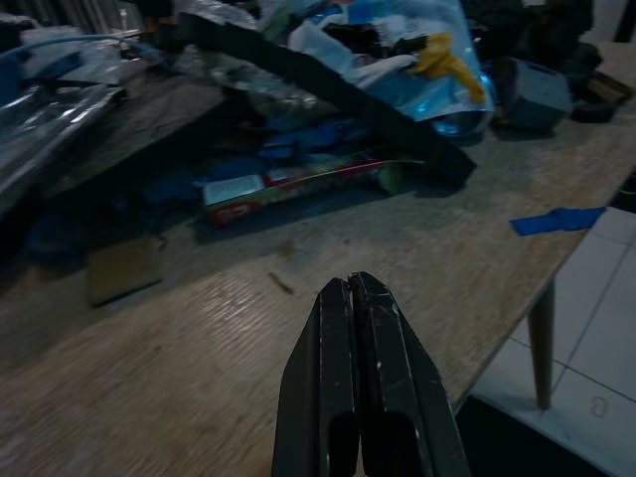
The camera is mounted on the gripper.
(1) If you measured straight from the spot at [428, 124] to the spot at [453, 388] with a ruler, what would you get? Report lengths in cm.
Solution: I get 19.9 cm.
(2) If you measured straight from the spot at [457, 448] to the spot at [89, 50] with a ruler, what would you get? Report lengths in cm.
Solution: I get 44.3 cm.
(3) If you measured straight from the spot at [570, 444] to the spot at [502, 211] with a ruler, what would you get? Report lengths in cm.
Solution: I get 81.1 cm.
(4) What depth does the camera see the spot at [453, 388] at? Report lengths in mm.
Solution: 181 mm.
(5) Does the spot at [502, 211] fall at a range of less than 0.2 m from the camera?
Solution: no
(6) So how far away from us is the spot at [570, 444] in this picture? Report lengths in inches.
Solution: 32.9 in.
